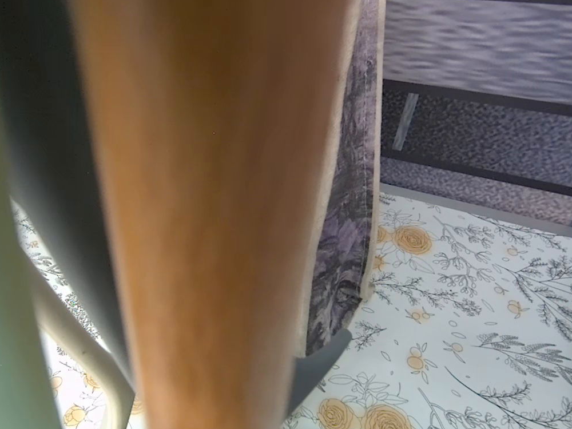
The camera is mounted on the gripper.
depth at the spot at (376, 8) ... 0.290 meters
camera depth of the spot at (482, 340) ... 0.401 meters
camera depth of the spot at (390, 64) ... 0.479 meters
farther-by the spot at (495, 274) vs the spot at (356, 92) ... 0.144 meters
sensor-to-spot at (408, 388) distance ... 0.362 meters
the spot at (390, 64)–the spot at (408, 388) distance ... 0.321 meters
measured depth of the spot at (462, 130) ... 0.506 meters
